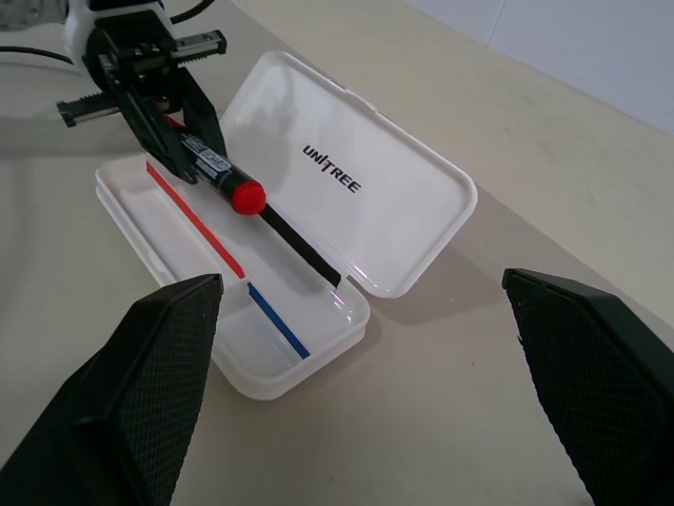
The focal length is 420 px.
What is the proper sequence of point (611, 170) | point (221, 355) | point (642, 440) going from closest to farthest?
point (642, 440) < point (221, 355) < point (611, 170)

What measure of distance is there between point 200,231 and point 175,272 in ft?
0.108

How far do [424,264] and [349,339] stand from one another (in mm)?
63

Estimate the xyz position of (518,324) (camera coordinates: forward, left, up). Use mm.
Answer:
(95, -43, -16)

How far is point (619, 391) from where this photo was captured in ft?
0.208

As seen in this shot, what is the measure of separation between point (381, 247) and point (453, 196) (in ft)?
0.172

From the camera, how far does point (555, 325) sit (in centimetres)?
8.0

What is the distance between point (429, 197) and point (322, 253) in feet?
0.249

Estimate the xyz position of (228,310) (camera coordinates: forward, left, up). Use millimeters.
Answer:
(235, 59, -32)

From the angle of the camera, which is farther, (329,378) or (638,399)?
(329,378)

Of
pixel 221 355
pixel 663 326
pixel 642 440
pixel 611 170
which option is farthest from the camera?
pixel 611 170

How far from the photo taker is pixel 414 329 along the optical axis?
9.74 inches

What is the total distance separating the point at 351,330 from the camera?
9.05 inches

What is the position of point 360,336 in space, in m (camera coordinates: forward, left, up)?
(0.238, -0.017, -0.048)

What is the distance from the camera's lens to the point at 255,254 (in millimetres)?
264

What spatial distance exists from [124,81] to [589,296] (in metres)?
0.260

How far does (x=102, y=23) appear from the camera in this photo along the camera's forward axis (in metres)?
0.232

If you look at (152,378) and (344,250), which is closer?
(152,378)

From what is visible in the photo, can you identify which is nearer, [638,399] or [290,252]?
[638,399]

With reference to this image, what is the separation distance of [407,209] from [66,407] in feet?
0.728

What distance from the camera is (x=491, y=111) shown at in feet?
1.701

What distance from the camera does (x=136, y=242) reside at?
24.6cm

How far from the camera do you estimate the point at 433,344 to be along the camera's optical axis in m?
0.242
